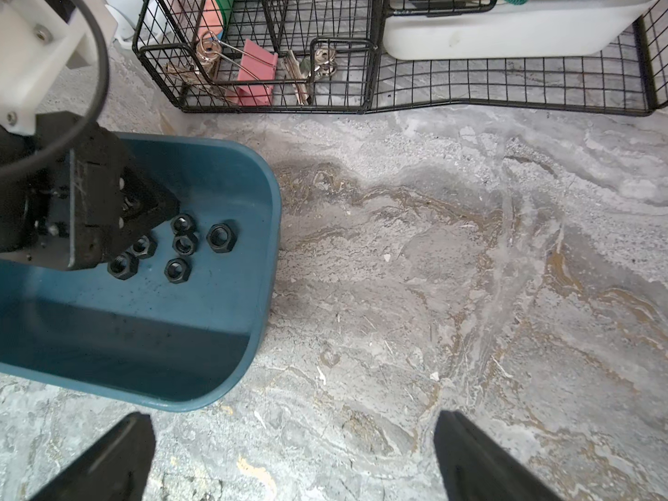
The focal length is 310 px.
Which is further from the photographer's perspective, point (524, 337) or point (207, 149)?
point (524, 337)

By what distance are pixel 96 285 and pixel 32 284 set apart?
2.41 inches

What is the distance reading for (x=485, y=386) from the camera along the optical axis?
0.23m

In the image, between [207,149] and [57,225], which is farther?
[207,149]

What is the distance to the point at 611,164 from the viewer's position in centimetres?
27.3

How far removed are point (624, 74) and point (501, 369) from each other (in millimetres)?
250

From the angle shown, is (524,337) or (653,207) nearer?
(524,337)

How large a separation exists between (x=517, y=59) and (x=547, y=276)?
0.18 meters

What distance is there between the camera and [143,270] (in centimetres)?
25.3

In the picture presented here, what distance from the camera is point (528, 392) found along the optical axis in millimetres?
232

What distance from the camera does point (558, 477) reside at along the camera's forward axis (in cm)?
22.0

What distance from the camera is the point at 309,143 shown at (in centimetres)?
28.4

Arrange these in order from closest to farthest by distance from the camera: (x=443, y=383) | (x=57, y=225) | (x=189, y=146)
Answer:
(x=57, y=225), (x=189, y=146), (x=443, y=383)

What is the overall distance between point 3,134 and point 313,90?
235mm

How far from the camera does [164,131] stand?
0.963ft

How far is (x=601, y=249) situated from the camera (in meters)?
0.26

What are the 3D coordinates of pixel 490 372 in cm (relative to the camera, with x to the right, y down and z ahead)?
(10.9, 8.1, 23.6)

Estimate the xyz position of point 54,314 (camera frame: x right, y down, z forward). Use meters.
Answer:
(-0.245, 0.052, 0.245)

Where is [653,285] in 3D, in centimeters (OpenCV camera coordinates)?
(22.4, 2.3, 25.0)

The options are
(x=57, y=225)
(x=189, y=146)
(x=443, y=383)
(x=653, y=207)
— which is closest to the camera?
(x=57, y=225)

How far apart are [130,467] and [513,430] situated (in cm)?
23.8

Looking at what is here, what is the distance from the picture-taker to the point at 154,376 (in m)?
0.21

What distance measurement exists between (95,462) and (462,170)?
284 millimetres
